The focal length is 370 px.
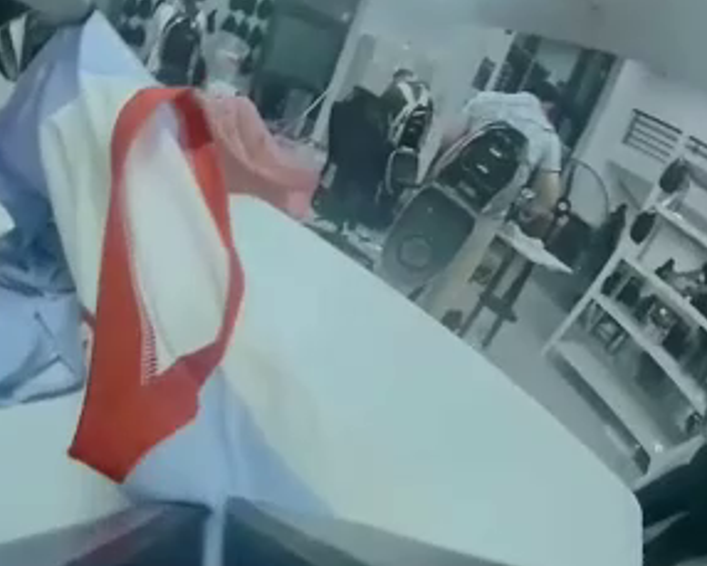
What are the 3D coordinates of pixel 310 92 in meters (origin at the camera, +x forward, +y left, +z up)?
(4.203, 0.394, 2.219)

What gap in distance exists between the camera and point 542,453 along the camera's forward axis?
40.5 centimetres

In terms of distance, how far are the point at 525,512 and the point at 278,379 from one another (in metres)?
0.255

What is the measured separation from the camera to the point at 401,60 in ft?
12.758

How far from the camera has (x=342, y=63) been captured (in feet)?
13.581

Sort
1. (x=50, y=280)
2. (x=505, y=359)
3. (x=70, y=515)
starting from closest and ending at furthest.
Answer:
(x=70, y=515) → (x=50, y=280) → (x=505, y=359)

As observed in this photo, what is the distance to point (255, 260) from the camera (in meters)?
0.466

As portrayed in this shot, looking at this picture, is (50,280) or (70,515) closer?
(70,515)

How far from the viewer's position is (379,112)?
2.038 meters

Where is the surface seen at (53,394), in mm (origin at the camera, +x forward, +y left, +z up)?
(177, 187, -71)

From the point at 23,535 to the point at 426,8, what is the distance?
4990mm

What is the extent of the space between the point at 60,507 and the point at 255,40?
4508 mm

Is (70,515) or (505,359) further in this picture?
(505,359)

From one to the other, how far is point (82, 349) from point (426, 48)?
469.0 centimetres

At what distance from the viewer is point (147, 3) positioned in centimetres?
289.8

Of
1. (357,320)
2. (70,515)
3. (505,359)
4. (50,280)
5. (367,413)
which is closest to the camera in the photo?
(70,515)

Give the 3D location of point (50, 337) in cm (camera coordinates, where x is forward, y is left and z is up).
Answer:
(20.9, 21.8, -3.8)

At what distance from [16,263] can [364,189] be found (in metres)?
2.266

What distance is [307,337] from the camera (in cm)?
37.8

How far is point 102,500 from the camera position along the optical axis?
146 mm

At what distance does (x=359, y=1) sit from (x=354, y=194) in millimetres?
2984

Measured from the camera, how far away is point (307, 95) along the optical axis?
165.43 inches

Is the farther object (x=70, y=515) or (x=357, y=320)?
(x=357, y=320)
